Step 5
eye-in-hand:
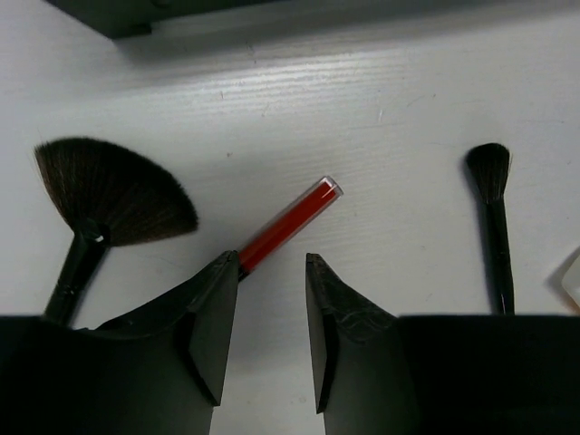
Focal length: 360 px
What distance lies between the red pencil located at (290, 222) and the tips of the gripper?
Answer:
4.5cm
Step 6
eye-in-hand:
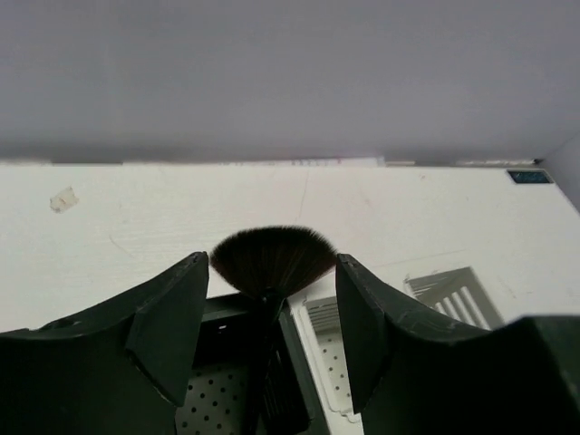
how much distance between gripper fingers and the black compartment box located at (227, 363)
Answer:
20.1cm
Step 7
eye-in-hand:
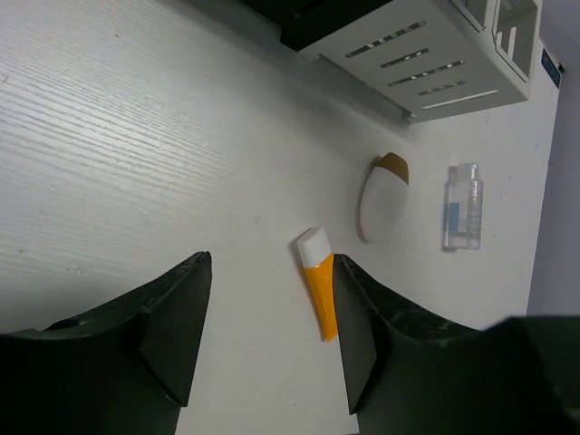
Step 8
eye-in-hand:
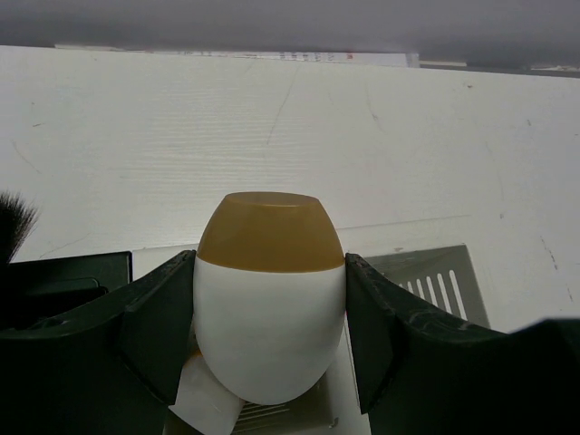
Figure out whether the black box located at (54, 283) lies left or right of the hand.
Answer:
Left
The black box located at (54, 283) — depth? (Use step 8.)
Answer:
15.7cm
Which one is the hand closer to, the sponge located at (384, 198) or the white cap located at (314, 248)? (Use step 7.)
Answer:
The white cap
